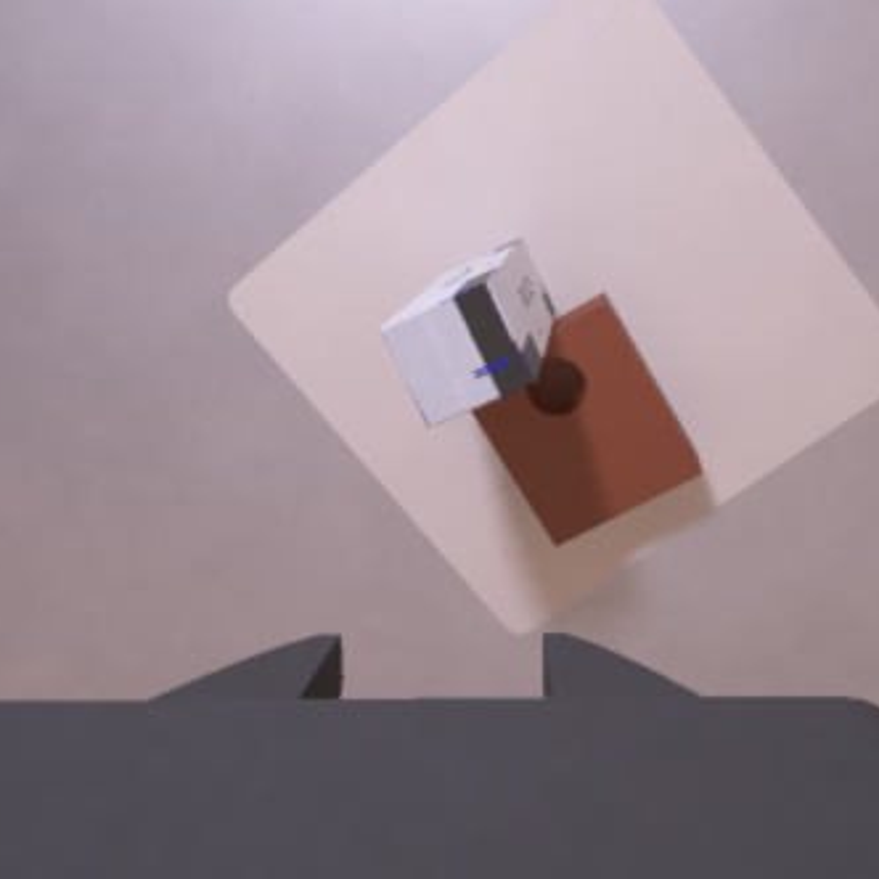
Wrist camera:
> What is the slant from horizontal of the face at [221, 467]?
0°
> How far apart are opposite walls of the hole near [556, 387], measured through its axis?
3.0 cm
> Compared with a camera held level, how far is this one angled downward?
68°
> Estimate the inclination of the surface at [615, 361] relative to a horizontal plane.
1°
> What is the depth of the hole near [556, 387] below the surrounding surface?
2.2 cm
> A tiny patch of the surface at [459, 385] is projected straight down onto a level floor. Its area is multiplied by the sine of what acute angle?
90°
